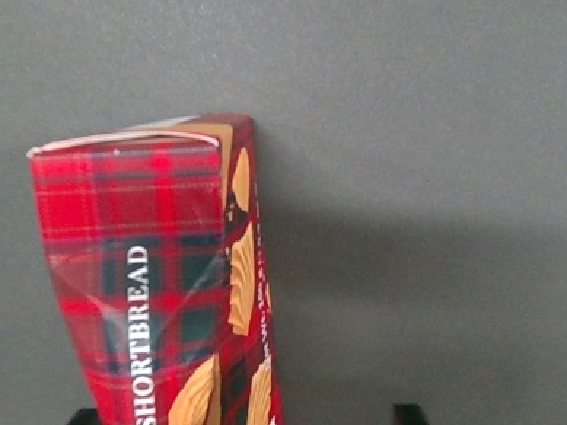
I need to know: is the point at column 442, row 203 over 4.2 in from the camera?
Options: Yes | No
Yes

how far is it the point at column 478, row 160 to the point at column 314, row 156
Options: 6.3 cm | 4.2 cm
6.3 cm

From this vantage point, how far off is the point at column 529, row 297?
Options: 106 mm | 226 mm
226 mm

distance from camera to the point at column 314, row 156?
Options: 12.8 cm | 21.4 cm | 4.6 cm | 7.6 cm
21.4 cm

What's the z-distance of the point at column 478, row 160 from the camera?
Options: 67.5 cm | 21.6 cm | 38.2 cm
21.6 cm

